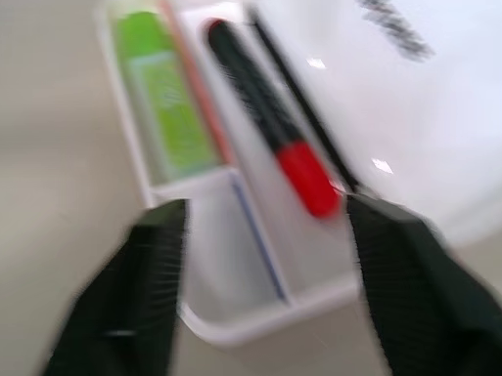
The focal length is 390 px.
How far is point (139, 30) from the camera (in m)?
0.211
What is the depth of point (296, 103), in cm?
19.6
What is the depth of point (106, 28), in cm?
22.8
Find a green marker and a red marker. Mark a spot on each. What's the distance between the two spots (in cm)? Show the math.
Green marker: at (185, 152), depth ≈ 17.2 cm
Red marker: at (304, 171), depth ≈ 16.9 cm
Difference across the image ≈ 5.3 cm
Depth difference = 17.2 - 16.9 = 0.3 cm
Distance = √(difference across the image² + depth difference²) = √(5.3² + 0.3²) = 5.3 cm
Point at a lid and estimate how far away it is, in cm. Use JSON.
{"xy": [420, 42], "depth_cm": 15.1}
